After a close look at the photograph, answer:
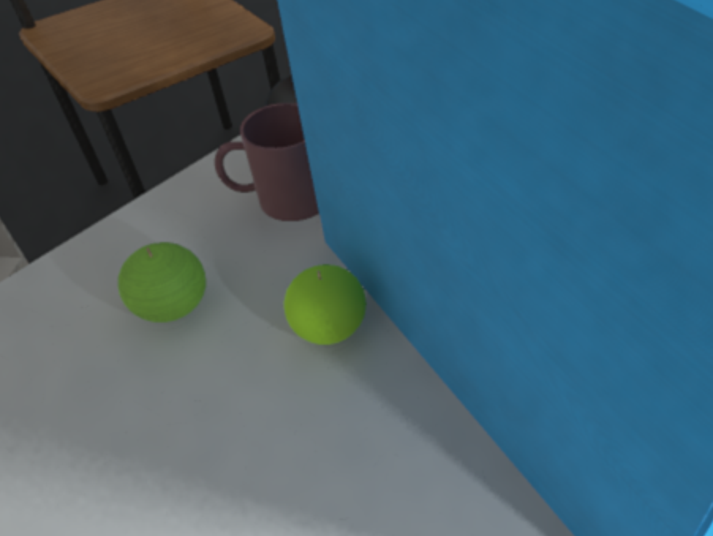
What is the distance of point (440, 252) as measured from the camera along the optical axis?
525 millimetres

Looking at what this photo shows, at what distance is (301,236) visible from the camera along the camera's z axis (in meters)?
0.806

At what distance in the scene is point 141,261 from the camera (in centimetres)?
69.9

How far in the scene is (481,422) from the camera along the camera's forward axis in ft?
2.006

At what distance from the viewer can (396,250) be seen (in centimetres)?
60.8

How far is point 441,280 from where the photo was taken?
0.547m

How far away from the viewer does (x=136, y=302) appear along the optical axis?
697mm
